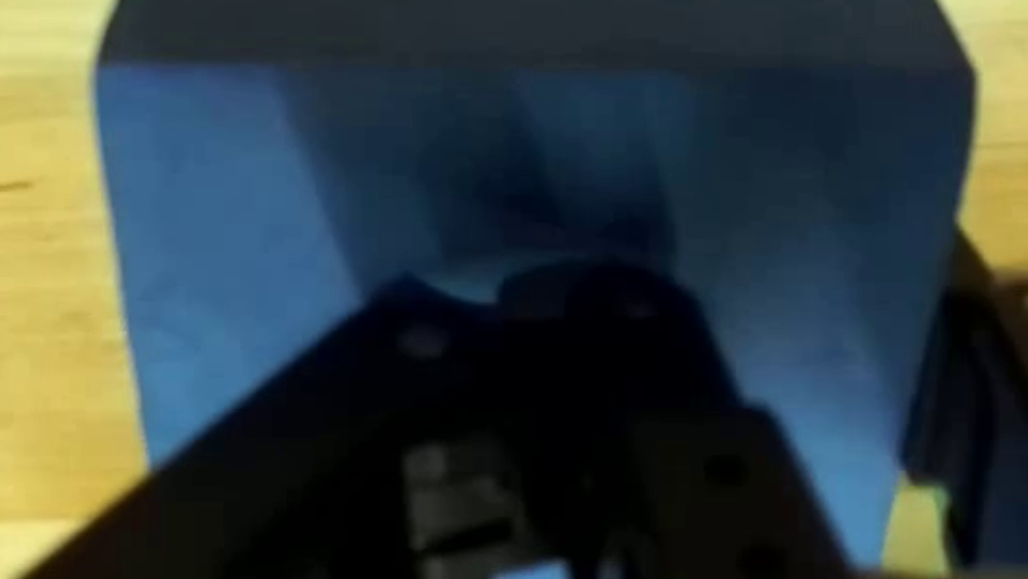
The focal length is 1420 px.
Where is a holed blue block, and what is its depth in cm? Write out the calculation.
Position in the image: (438, 80)
Endpoints: (100, 122), (951, 241)
Apparent size = √((951 − 100)² + (241 − 122)²) = 859 px
Physical size ≈ 7.7 cm
Depth = focal length × physical size / apparent size = 1420 × 7.7 / 859 = 12.7 cm
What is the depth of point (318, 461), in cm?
10.2
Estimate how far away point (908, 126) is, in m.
0.122
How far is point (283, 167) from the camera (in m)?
0.126
